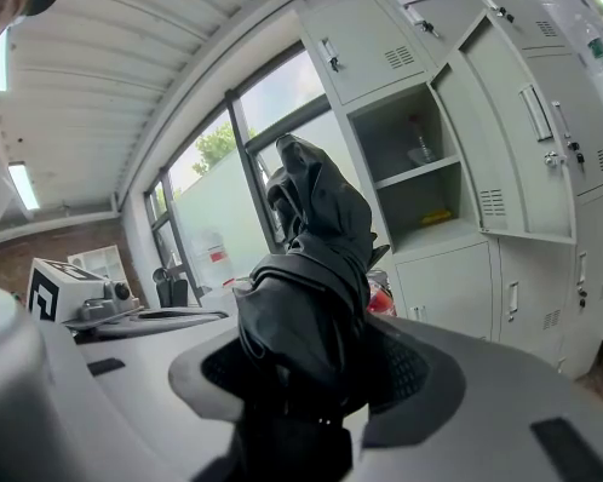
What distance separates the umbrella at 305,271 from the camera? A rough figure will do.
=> 8 centimeters.
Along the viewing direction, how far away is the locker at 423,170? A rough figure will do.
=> 42 centimeters.
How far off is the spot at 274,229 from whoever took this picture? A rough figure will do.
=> 151 centimeters.
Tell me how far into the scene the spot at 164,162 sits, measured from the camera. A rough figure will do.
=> 218 centimeters.
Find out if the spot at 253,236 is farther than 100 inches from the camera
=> No.
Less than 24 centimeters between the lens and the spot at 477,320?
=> No.
